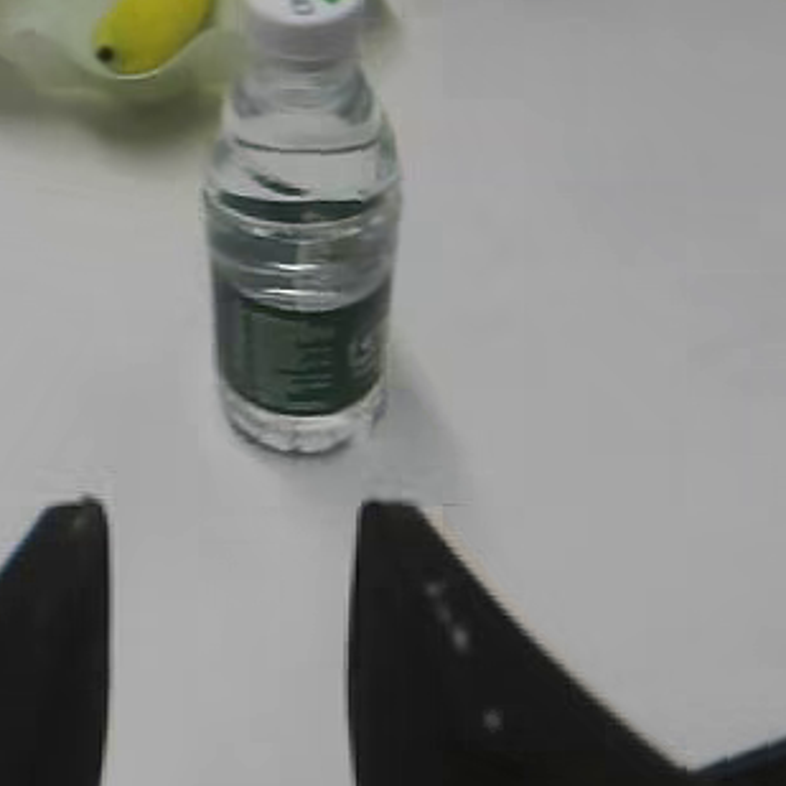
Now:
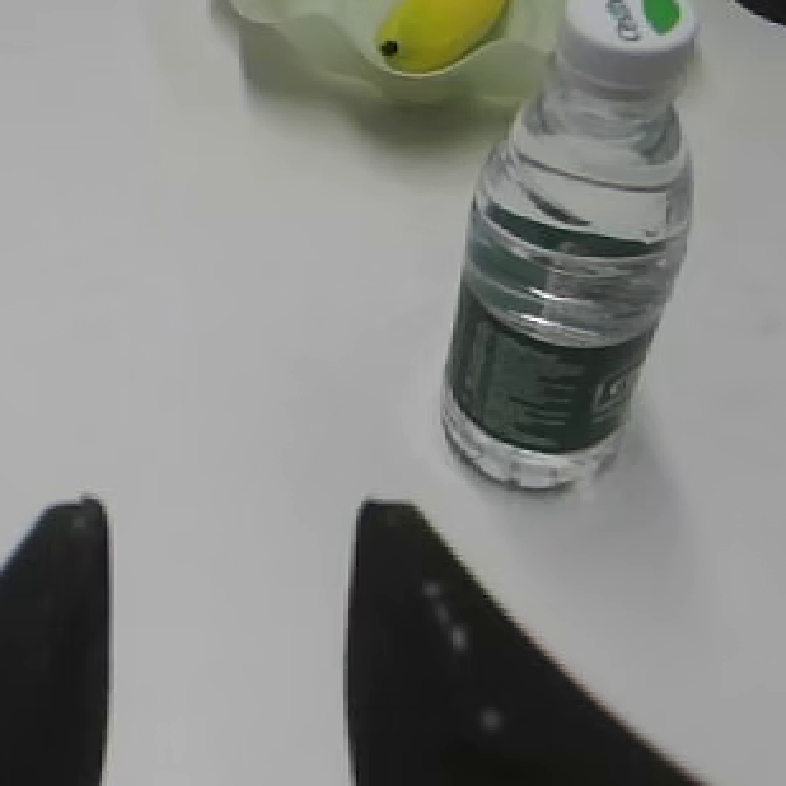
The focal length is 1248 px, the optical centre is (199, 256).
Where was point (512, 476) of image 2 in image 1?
[295, 445]
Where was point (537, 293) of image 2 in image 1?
[279, 267]
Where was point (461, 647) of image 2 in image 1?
on the gripper
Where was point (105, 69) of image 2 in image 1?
out of view
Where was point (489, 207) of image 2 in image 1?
[219, 194]
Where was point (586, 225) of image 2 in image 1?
[307, 193]
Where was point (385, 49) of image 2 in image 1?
[102, 56]
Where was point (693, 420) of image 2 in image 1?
[445, 356]
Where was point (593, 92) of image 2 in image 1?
[289, 68]
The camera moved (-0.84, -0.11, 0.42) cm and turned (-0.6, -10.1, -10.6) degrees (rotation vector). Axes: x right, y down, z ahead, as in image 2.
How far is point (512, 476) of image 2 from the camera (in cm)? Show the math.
Match in image 1: (295, 445)
Lens distortion: small
Corrected for the turn = (295, 445) rotated by (0.6, 10.1, 10.6) degrees = (483, 472)
Shift in x = 483 − 512 = -29 px
Pixels from centre = 483 − 199 = 284 px
Depth = (focal length × move right − pixels from centre × move ahead) ÷ shift = (1248 × (-0.84) − 284 × 0.42) ÷ (-29) = (-1048.32 − 119.28) ÷ (-29) = -1167.6 ÷ (-29) = 40.3 cm
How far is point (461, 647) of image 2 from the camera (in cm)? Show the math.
Match in image 1: it moves with the camera, so can't triangulate
Estimated depth ≈ 8.9 cm
